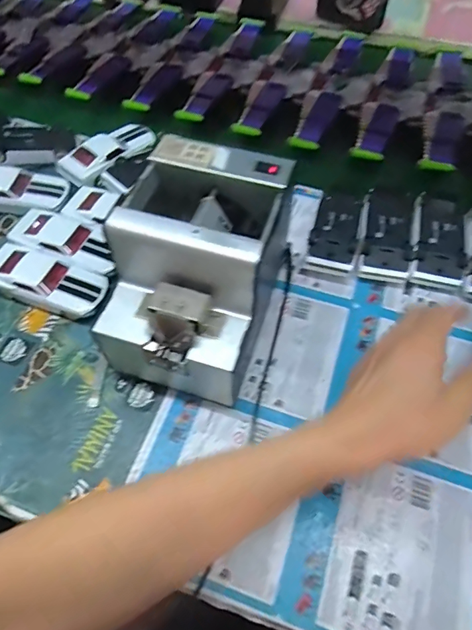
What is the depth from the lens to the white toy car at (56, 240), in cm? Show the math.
Opposite edges: (10, 230), (114, 268)
Real span across the view ~ 12.3 cm
Span in pixels = sqrt((114 - 10)**2 + (268 - 230)**2) = 111 px
Focal length ~ 440 px
Distance = focal length * real span / span in pixels = 440 * 12.3 / 111 = 48.8 cm
